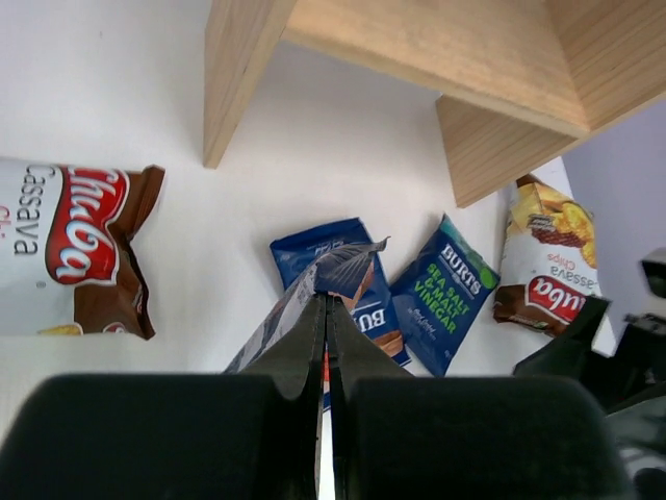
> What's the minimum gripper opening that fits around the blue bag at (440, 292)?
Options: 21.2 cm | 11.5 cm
11.5 cm
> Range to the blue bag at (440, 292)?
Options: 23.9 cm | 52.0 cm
52.0 cm
